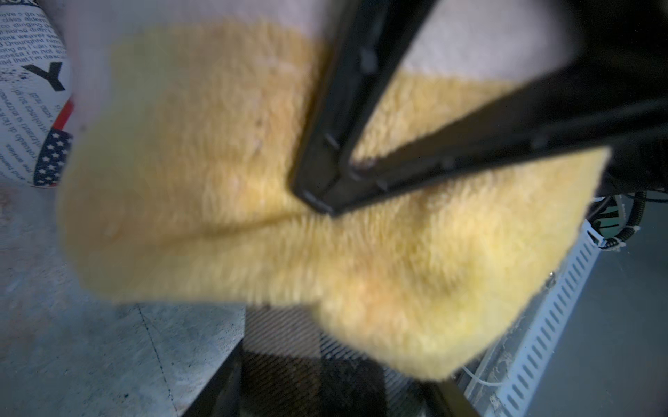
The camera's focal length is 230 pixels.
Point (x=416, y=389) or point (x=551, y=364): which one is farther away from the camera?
point (x=551, y=364)

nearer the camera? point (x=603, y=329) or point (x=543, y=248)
point (x=543, y=248)

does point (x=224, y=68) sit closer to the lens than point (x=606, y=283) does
yes

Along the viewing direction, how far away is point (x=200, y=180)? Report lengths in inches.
2.0 in

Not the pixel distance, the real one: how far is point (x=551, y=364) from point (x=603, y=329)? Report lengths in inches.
3.6 in

